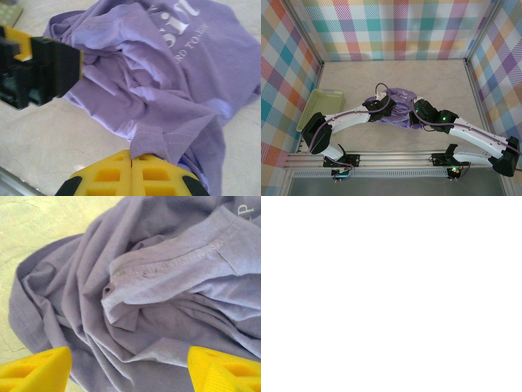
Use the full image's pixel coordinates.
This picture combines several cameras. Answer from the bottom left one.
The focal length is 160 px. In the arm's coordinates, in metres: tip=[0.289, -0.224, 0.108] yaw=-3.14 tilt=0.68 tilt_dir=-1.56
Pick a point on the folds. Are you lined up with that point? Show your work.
Folds: at (134, 298)
Spot straight below the gripper: (129, 346)
Error right in the image ≈ 0.004 m
Error up in the image ≈ 0.042 m
Image right, in the arm's axes = (cos(yaw), sin(yaw)) = (cos(-3.14), sin(-3.14)) = (-1.000, -0.002)
Image up, in the arm's axes = (-sin(yaw), cos(yaw)) = (0.002, -1.000)
Move = error right * image right + error up * image up = 0.004 * (-1.000, -0.002) + 0.042 * (0.002, -1.000) = (-0.004, -0.042) m
New position = tip + move = (0.289, -0.224) + (-0.004, -0.042) = (0.285, -0.266) m
Distance to move = sqrt((-0.004)^2 + (-0.042)^2) = 0.042 m
Lined up (within 0.02 m)? 0.042 >= 0.02, so no
